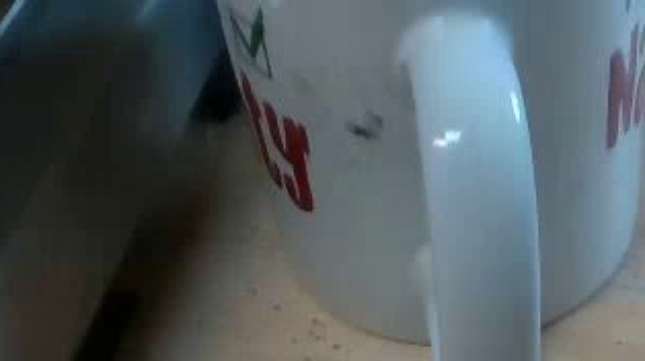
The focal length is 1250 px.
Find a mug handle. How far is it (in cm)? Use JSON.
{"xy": [475, 142], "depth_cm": 18.6}
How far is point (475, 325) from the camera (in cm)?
19.7
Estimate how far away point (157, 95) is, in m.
0.271
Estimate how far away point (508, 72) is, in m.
0.194
